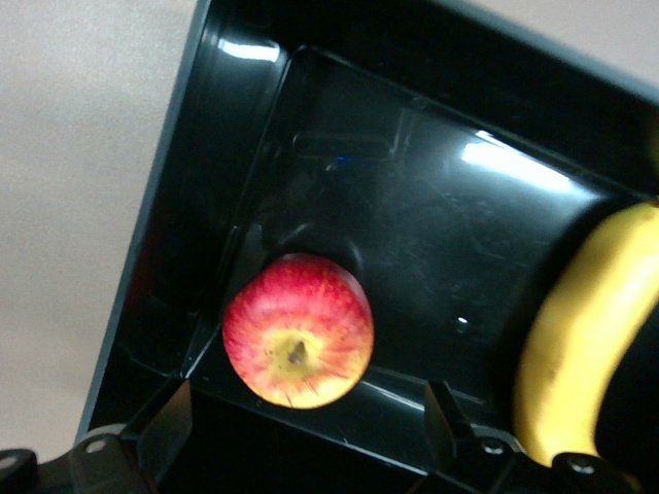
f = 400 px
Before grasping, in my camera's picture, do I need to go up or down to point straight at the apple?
up
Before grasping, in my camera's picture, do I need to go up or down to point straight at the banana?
up
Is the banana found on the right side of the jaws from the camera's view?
yes
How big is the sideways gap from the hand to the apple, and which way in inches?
left: 0.2 inches
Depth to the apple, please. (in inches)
7.0 inches
